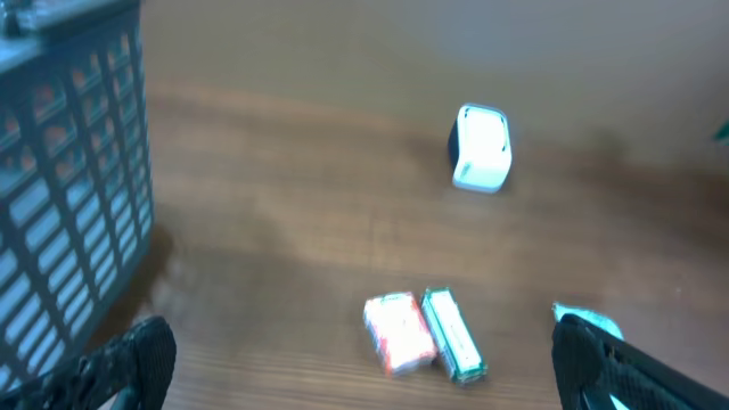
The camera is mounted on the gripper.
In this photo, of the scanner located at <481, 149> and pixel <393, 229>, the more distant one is the scanner located at <481, 149>.
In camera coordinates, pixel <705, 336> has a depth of 48.4 centimetres.
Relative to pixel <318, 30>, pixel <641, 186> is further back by 11.5 centimetres.
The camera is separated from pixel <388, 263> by 46.8 centimetres.
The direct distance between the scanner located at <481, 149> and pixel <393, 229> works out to 20.6 centimetres.
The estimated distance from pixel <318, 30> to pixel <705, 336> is 72.3 centimetres.
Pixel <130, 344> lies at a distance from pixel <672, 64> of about 89.7 centimetres.
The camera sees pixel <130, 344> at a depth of 7.7 centimetres.
